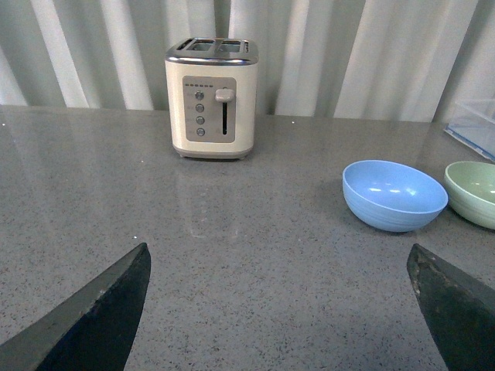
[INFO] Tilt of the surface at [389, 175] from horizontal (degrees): 71 deg
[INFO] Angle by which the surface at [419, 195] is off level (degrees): 64 deg
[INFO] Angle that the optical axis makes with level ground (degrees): 31 deg
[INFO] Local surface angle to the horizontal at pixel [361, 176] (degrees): 66 deg
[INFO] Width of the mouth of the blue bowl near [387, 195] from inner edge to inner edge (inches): 5.0 inches
